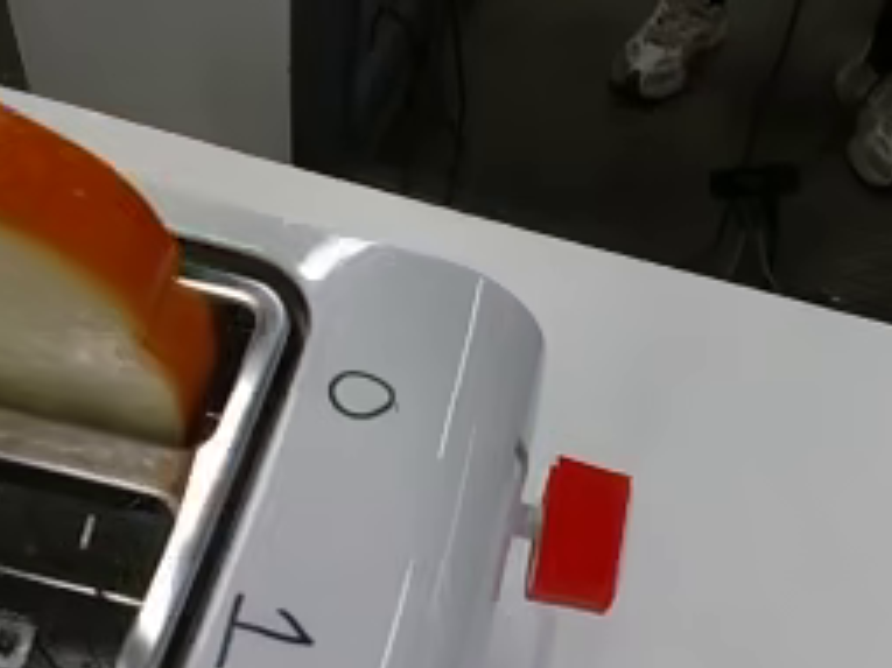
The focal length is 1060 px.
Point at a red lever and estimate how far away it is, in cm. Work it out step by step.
Position in the image: (575, 557)
Endpoints: (568, 603), (594, 469)
Size in the image = sqrt((594 - 568)**2 + (603 - 469)**2) = 136 px
Physical size ~ 3.3 cm
Depth = focal length * physical size / size in the image = 1060 * 3.3 / 136 = 25.7 cm
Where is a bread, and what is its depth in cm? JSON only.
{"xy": [85, 309], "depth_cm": 19.0}
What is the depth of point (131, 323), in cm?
19.3
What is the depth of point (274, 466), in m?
0.20
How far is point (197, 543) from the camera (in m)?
0.19
